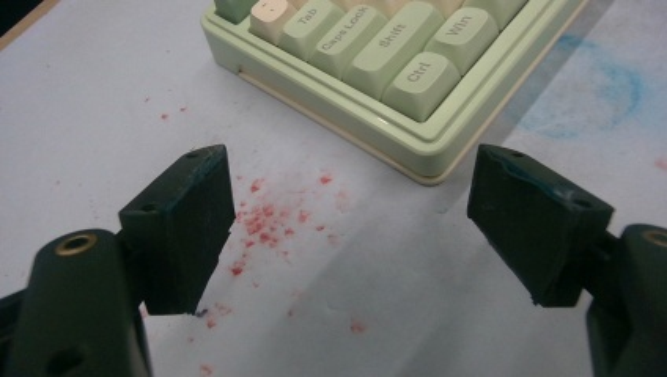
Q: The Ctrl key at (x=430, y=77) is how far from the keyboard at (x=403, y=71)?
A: About 10 millimeters.
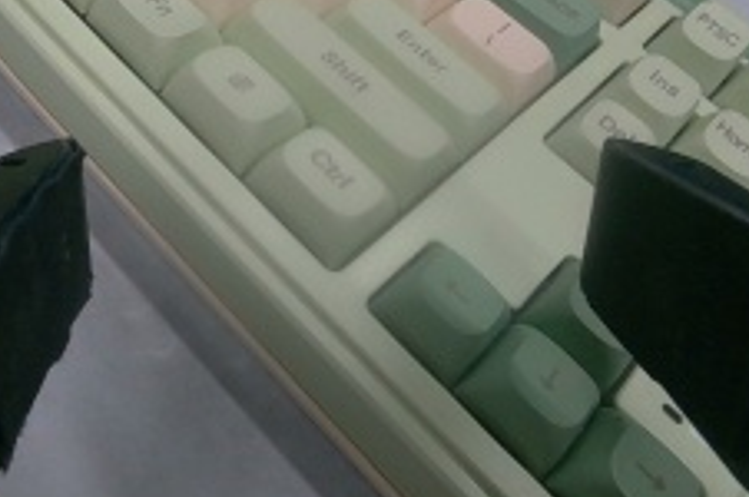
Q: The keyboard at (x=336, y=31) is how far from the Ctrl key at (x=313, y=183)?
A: About 41 millimeters.
